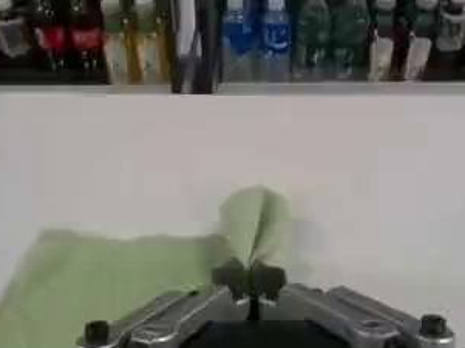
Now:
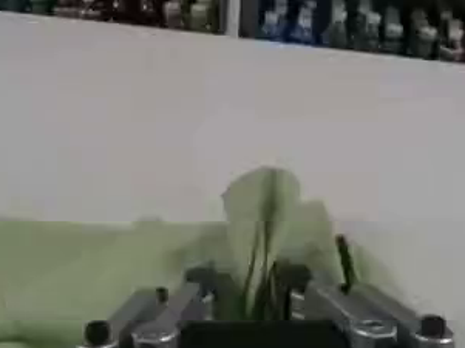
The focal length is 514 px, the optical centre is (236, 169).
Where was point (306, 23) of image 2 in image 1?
[278, 4]
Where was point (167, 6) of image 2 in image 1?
[104, 4]
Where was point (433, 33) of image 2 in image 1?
out of view
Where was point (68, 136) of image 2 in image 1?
out of view
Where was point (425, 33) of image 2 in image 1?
[425, 0]
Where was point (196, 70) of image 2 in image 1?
[144, 182]
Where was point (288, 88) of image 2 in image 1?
[315, 204]
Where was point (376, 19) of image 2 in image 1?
out of view
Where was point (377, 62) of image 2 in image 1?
[444, 110]
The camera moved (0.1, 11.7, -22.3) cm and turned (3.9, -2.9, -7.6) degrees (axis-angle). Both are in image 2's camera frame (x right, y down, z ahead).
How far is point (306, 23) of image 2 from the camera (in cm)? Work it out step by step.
Match in image 1: (278, 4)
Lens distortion: small
Corrected for the turn = (278, 4) rotated by (-3.9, 2.9, 7.6) degrees = (322, 49)
Parallax in y = 49 − 23 = 26 px
Pixels from centre = 49 − 169 = -120 px
Depth = (focal length × move down − pixels from centre × move ahead) / parallax = (514 × 11.7 − (-120) × (-22.3)) / 26 = (6013.8 − 2676) / 26 = 3337.8 / 26 = 128.4 cm
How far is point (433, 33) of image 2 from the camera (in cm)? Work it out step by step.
Match in image 1: out of view, so can't triangulate
Depth by eye ≈ 122.7 cm
